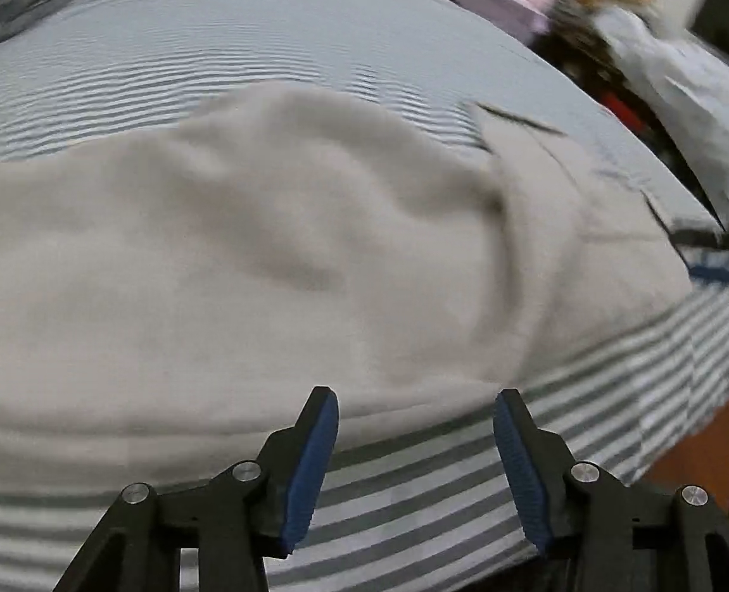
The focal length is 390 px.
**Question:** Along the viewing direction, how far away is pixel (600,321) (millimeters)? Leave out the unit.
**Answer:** 292

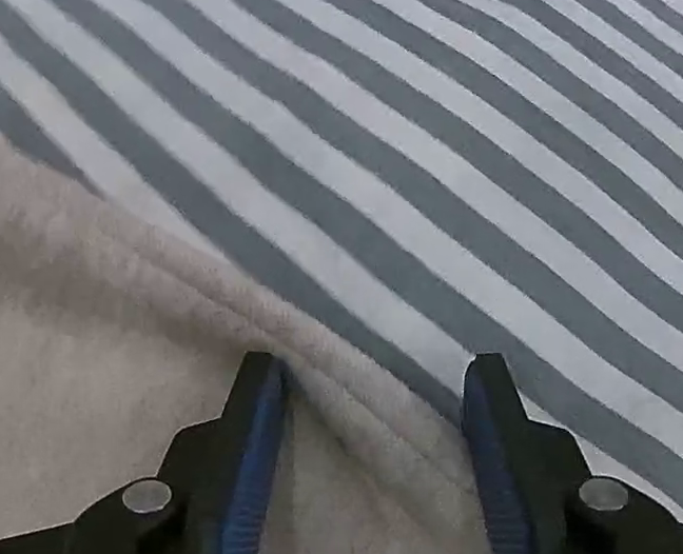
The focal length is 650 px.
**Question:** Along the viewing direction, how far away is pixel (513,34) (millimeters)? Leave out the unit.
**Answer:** 177

